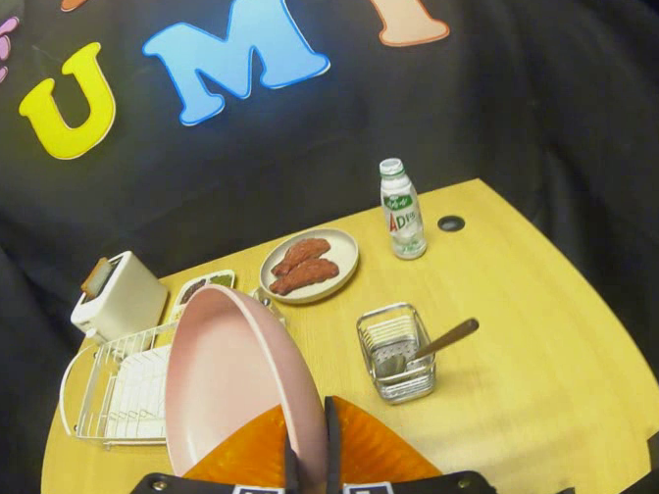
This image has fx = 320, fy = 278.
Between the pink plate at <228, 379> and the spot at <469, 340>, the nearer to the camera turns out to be the pink plate at <228, 379>.
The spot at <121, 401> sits 44.8 centimeters from the camera.
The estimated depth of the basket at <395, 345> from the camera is 35.6 centimeters.
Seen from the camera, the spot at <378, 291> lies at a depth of 53.7 centimeters.
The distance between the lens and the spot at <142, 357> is 53.1 centimeters.
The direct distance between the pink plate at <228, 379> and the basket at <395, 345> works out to 21.6 centimeters.
